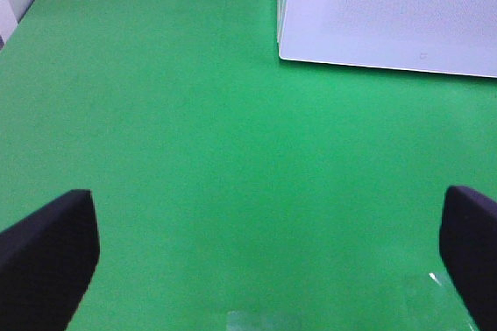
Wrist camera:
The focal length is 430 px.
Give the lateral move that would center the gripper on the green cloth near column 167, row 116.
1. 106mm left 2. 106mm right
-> 1. 106mm left
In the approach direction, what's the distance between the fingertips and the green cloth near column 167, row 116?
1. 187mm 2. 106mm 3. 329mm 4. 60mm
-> 3. 329mm
